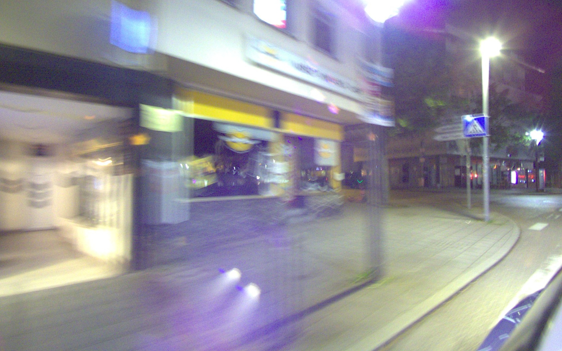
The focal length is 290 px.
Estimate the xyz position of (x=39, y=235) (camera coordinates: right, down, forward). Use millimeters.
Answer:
(-6436, 1553, 7728)

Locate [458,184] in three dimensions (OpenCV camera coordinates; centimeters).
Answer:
(1736, 84, 2885)

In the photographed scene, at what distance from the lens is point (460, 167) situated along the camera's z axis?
28.7m

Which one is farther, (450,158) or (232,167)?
(450,158)

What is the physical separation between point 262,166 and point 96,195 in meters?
3.76

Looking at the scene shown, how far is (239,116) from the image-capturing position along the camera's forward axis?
7235 millimetres

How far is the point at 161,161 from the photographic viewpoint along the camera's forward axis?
4.85 m

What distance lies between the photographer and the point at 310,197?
9.10m

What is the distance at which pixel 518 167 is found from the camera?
34.2 meters

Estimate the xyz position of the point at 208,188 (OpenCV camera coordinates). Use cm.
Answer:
(-163, 28, 658)

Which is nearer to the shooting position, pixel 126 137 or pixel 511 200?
pixel 126 137

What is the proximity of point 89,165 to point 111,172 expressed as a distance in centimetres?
91

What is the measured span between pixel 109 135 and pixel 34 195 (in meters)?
5.57

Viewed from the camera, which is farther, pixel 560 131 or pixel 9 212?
pixel 560 131

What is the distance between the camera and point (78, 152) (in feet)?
20.6

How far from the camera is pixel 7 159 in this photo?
26.1 ft

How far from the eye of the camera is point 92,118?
540cm

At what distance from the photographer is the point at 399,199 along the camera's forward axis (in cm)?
1632

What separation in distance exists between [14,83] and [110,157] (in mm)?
1748

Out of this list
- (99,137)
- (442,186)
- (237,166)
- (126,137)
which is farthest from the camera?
(442,186)

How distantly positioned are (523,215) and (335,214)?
21.9 ft

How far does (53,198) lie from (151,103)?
653 cm

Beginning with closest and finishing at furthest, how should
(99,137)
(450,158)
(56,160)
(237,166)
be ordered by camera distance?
(99,137) < (56,160) < (237,166) < (450,158)
